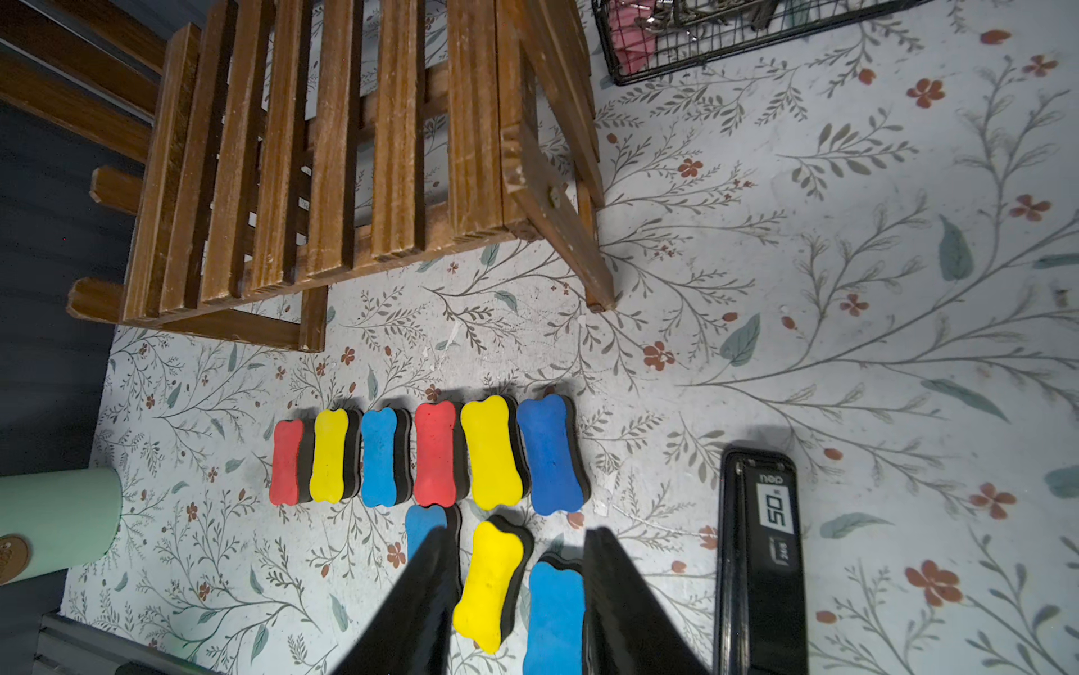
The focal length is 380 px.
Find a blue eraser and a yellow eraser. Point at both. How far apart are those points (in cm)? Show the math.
Blue eraser: pixel (560, 488), depth: about 24.6 cm
Yellow eraser: pixel (500, 474), depth: about 26.5 cm
Gap in the image plane: about 4.0 cm
Depth gap = 26.5 - 24.6 = 1.9 cm
Distance = sqrt(gap in the image plane^2 + depth gap^2) = sqrt(4.0^2 + 1.9^2) = 4.4 cm
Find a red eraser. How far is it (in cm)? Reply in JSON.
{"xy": [294, 432], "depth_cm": 35.0}
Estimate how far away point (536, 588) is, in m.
0.244
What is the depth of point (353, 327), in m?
0.372
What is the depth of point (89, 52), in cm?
25.0
